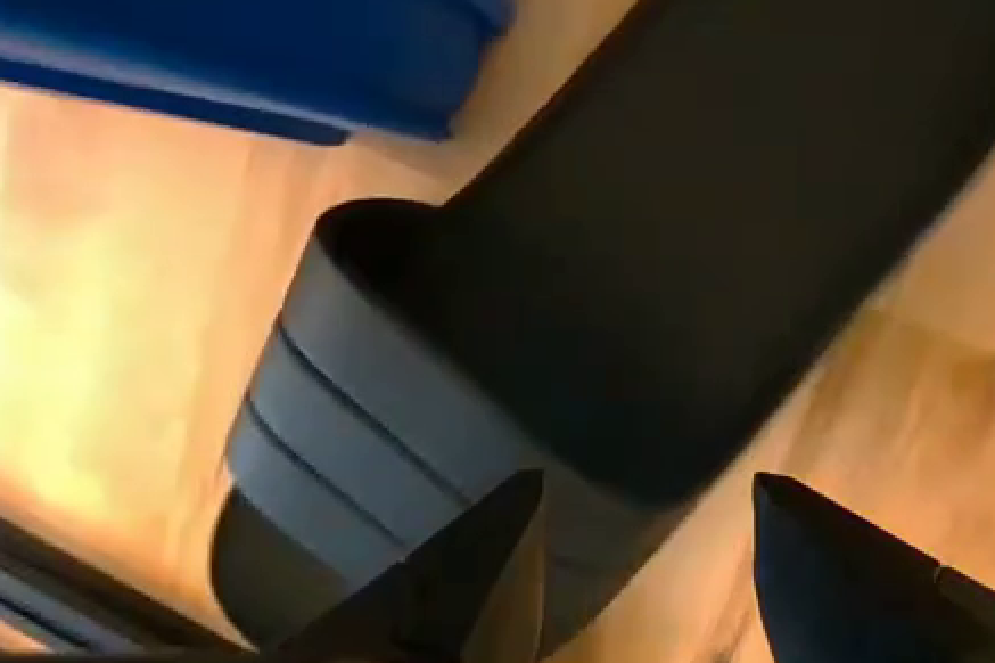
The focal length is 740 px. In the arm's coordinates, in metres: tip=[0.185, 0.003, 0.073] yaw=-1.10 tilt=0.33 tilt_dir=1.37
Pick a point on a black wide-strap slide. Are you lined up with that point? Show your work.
Black wide-strap slide: at (574, 324)
Spot straight below the gripper: (715, 410)
Error right in the image ≈ -0.034 m
Error up in the image ≈ 0.021 m
Image right, in the arm's axes = (cos(yaw), sin(yaw)) = (cos(-1.10), sin(-1.10)) = (0.454, -0.891)
Image up, in the arm's axes = (-sin(yaw), cos(yaw)) = (0.891, 0.454)
Move = error right × image right + error up × image up = -0.034 × (0.454, -0.891) + 0.021 × (0.891, 0.454) = (0.003, 0.040) m
Goal = tip + move = (0.185, 0.003) + (0.003, 0.040) = (0.188, 0.043) m
Distance to move = √(0.003² + 0.040²) = 0.040 m
Lined up (within 0.02 m)? 0.040 ≥ 0.02, so no
